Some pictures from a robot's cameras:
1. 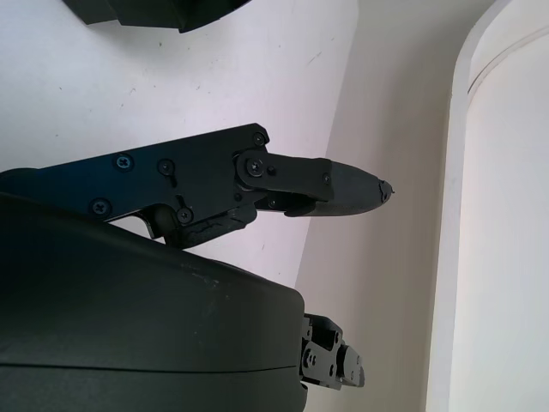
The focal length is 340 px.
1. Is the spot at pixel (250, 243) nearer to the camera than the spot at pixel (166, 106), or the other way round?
the spot at pixel (166, 106)
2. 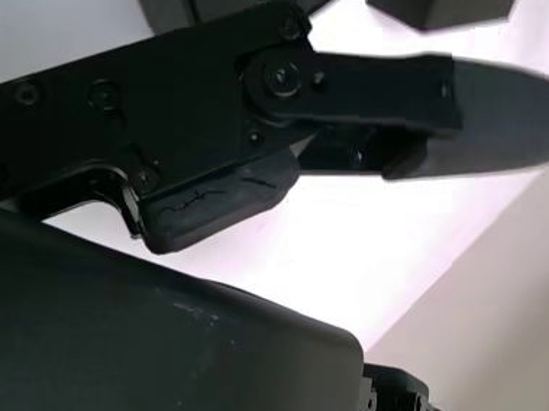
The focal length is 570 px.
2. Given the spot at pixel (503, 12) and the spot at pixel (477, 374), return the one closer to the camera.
the spot at pixel (503, 12)
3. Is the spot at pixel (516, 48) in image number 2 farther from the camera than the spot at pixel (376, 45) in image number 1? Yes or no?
no
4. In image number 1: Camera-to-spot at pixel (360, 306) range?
around 0.712 m
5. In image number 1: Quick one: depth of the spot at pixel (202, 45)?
around 0.324 m
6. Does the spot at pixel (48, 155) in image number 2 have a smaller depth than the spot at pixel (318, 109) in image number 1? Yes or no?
yes
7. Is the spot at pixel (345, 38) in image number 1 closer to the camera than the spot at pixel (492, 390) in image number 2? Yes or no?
no
